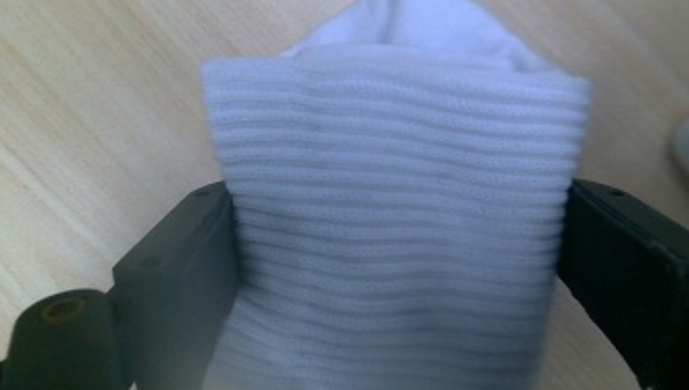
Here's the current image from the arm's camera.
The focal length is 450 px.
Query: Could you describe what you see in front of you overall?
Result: A piece of ribbed, pale fabric, possibly a folded sock, sits between my two gripper fingers. Beneath it is a light surface with a wood-grain look, and part of a rounded object shows at the right edge.
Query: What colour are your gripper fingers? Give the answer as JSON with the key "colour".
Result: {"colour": "black"}
Query: I'm wondering how far pixel (74, 217) is from the folded white sock located at (391, 252). (Unit: cm)
Result: Around 9.7 centimeters
Query: If you measured straight from pixel (483, 303) to pixel (510, 107) with a ruler, what would you get? (Unit: cm)
Result: Around 3.9 centimeters
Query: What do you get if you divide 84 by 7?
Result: It's 12.
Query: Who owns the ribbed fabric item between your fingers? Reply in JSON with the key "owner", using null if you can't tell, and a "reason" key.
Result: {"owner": null, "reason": "The photo doesn't show who the fabric item belongs to."}
